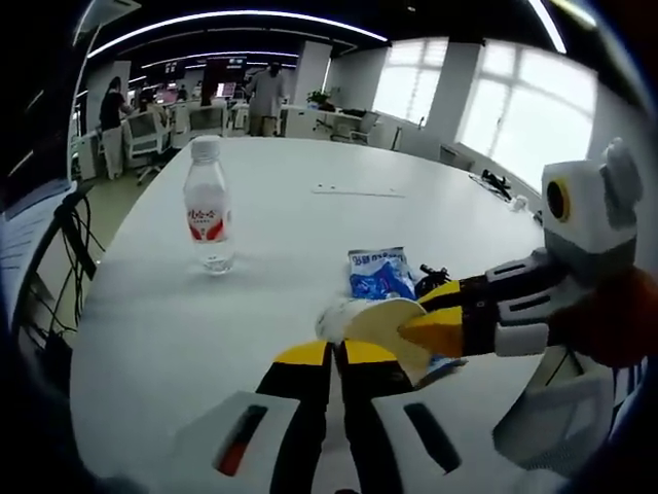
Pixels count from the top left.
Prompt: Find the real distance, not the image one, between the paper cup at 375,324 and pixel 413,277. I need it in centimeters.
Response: 23.2cm

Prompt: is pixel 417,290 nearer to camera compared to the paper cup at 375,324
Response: No.

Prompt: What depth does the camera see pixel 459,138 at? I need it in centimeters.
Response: Approximately 236.9cm.

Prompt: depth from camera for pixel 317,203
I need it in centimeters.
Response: Its depth is about 47.2cm.

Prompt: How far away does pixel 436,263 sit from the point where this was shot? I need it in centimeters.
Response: 38.7cm.

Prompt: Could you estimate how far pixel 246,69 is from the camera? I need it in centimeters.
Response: Close to 210.9cm.

